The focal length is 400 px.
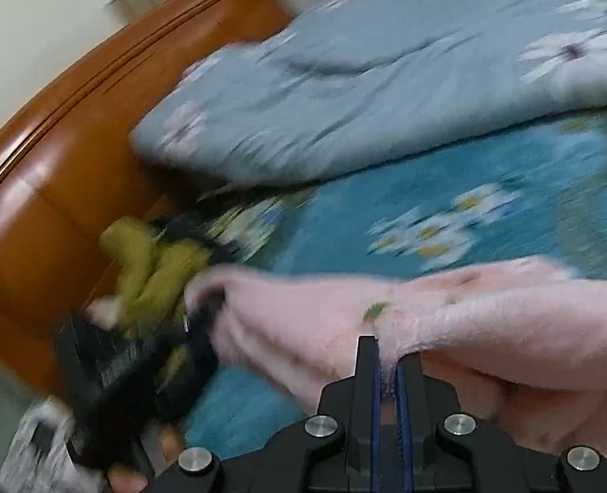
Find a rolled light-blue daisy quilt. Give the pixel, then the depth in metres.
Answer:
(514,69), 0.569 metres

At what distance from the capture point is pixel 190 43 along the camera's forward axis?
1233mm

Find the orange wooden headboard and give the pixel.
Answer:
(57,134)

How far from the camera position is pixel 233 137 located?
93.5cm

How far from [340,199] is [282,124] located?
289 mm

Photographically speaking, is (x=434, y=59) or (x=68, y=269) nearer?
(x=434, y=59)

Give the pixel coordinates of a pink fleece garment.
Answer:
[579,319]

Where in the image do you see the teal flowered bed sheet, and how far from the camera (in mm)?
[579, 199], 403 mm

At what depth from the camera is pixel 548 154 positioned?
1.595ft

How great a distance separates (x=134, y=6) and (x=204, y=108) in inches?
28.02

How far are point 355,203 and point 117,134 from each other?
73.8 centimetres

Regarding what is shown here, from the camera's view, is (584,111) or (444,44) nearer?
(584,111)

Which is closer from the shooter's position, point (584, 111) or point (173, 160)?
point (584, 111)

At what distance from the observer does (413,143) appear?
0.683 m

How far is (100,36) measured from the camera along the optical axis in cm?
113.4

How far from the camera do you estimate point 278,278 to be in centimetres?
70.9

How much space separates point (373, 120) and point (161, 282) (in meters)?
0.501

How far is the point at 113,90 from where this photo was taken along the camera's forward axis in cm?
103.5

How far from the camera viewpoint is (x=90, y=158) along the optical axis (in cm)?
95.8

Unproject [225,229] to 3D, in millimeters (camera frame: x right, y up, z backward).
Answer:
(-196, 42, -990)

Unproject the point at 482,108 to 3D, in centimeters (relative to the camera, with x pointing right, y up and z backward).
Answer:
(28.6, 23.0, -58.4)
